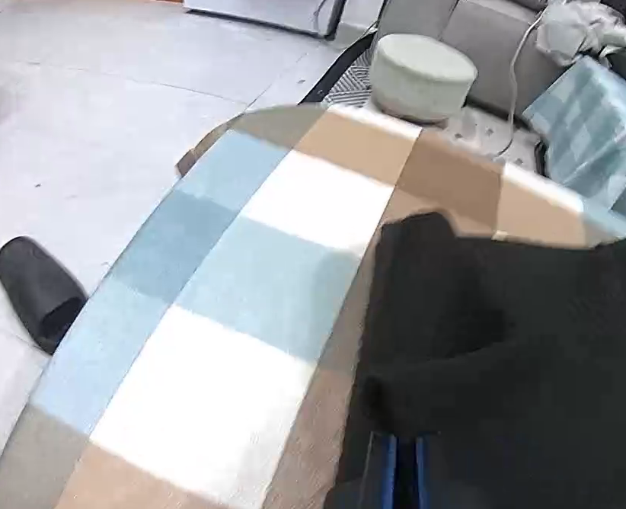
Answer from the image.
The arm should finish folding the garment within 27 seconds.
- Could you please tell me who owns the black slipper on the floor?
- I'm afraid I can't tell from the photo who owns the slipper.
- How far is the black knit sweater at 609,456 from me, looking through this camera in inches? Roughly is fine.
- About 6 inches
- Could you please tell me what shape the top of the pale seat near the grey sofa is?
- Round
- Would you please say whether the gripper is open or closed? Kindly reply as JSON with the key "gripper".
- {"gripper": "open"}
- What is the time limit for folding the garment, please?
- 27 seconds
